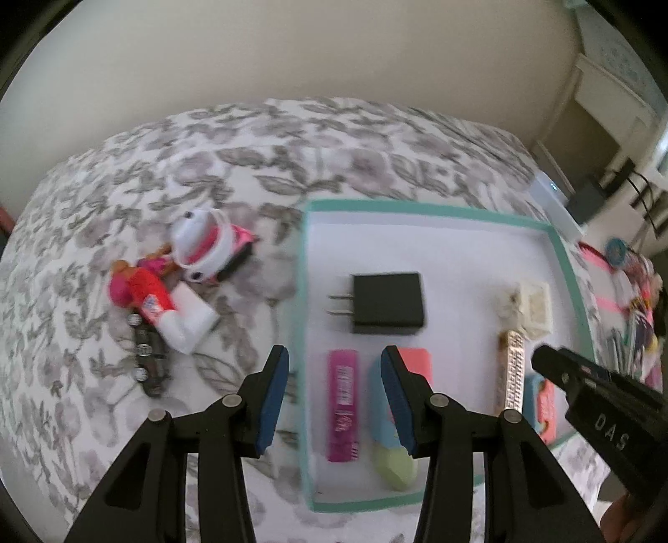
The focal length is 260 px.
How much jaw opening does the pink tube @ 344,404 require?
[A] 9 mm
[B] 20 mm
[B] 20 mm

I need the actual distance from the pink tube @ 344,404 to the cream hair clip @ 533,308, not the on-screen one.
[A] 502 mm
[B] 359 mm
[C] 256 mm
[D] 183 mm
[D] 183 mm

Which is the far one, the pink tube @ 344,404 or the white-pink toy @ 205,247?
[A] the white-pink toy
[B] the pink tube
[A] the white-pink toy

